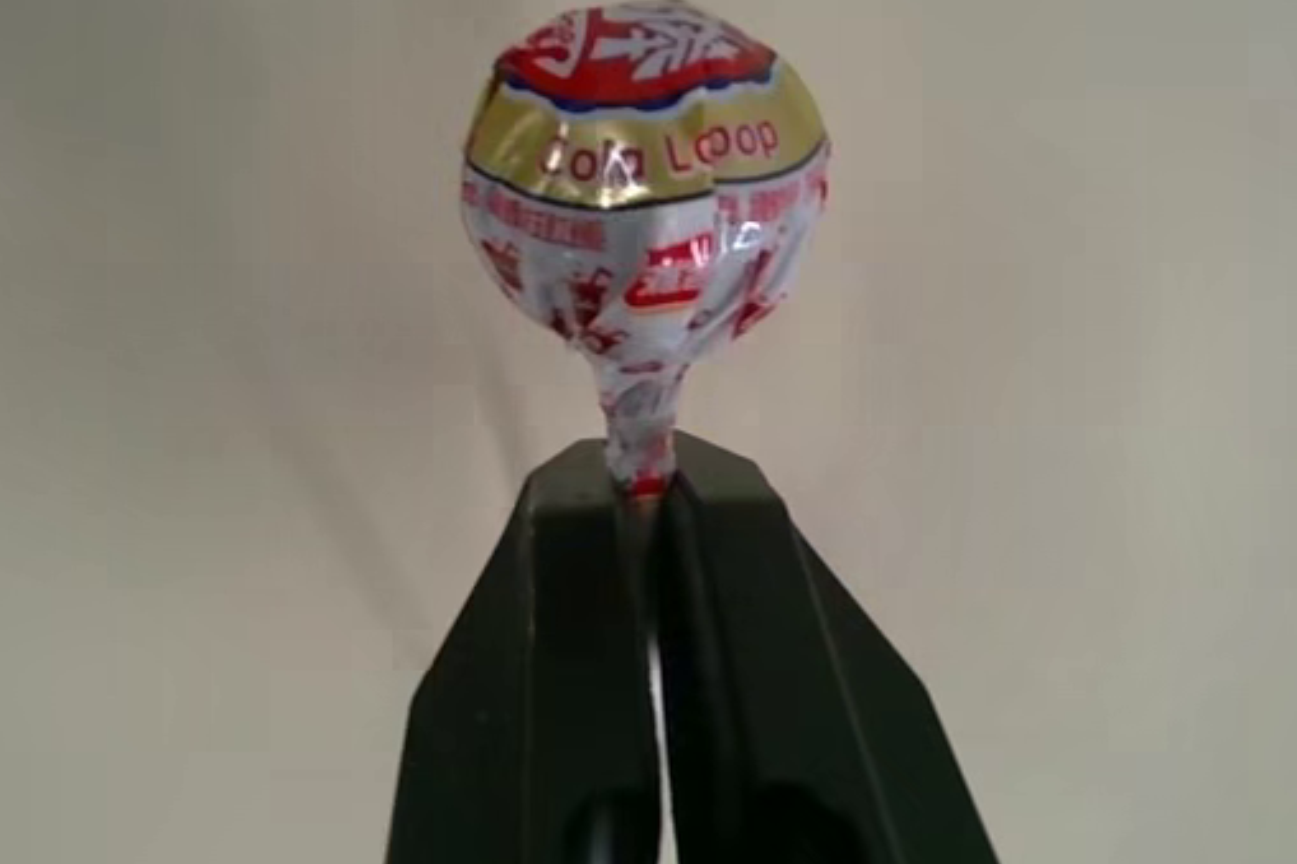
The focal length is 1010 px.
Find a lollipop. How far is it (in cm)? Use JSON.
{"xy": [645, 194], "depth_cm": 7.3}
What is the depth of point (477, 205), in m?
0.08
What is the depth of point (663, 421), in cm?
8.3
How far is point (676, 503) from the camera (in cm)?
8.1
